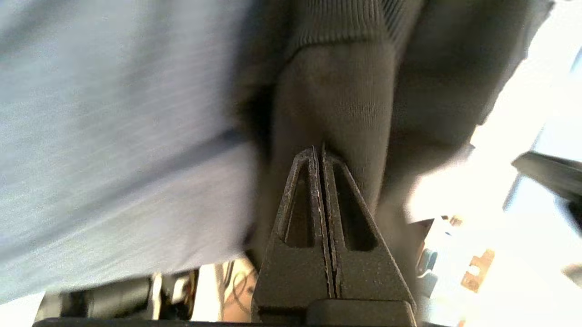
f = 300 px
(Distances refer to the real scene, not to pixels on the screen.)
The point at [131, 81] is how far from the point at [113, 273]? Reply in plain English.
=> Straight-line distance, the point at [113, 273] to the point at [131, 81]: 14.6 centimeters.
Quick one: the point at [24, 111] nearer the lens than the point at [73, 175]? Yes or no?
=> yes
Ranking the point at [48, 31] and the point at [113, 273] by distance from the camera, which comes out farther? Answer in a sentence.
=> As for the point at [48, 31] and the point at [113, 273], the farther away is the point at [113, 273].
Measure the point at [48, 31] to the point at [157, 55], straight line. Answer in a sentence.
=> The 3D distance between the point at [48, 31] and the point at [157, 55] comes to 4.9 centimeters.
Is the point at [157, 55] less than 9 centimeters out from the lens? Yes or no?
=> no
